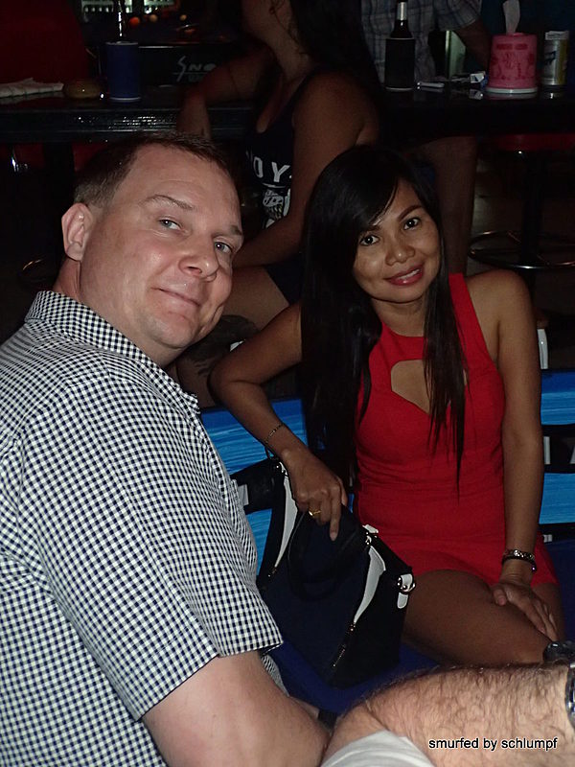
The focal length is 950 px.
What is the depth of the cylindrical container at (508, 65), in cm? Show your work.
Edges: (511, 34), (511, 97)
True span ≈ 15.9 cm
Span in the image = 97 - 34 = 63 px
Depth = focal length × true span / span in the image = 950 × 15.9 / 63 = 239.8 cm
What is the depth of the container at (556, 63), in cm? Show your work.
Edges: (557, 31), (552, 88)
True span ≈ 16.0 cm
Span in the image = √((557 - 552)² + (88 - 31)²) = 57 px
Depth = focal length × true span / span in the image = 950 × 16.0 / 57 = 266.7 cm
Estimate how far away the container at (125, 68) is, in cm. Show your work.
Edges: (121, 41), (124, 102)
True span ≈ 15.3 cm
Span in the image = √((124 - 121)² + (102 - 41)²) = 61 px
Depth = focal length × true span / span in the image = 950 × 15.3 / 61 = 238.3 cm
